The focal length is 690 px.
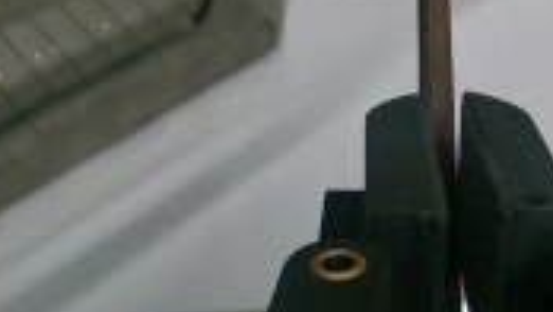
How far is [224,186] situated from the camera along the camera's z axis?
20.0cm

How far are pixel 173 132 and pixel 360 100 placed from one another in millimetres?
59

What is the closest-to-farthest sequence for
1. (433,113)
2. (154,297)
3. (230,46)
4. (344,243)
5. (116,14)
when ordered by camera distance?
(344,243) < (433,113) < (154,297) < (230,46) < (116,14)

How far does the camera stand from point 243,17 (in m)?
0.202

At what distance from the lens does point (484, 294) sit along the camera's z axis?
0.258 ft

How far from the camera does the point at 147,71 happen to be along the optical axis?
0.621 ft

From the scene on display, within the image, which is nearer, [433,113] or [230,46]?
[433,113]

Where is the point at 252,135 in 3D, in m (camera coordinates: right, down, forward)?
(-0.006, -0.006, 0.211)

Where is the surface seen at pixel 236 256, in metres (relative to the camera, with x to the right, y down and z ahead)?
(-0.010, 0.026, 0.189)

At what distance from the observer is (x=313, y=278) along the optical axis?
0.068 m

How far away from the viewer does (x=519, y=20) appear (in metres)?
0.246

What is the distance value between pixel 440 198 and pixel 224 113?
0.143 meters

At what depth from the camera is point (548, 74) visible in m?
0.232

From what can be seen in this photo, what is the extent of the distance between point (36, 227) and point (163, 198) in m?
0.032

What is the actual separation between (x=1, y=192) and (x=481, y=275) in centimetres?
14.1

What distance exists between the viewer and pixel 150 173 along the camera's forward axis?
0.201m

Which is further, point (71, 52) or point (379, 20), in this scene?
point (379, 20)

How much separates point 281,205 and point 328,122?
0.033 metres

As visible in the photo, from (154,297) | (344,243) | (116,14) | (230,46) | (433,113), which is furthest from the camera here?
(116,14)

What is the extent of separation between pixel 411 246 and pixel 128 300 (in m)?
0.121

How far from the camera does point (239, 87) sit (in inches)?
8.67

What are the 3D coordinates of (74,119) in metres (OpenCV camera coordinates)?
(-0.050, -0.010, 0.184)

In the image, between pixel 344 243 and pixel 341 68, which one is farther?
pixel 341 68
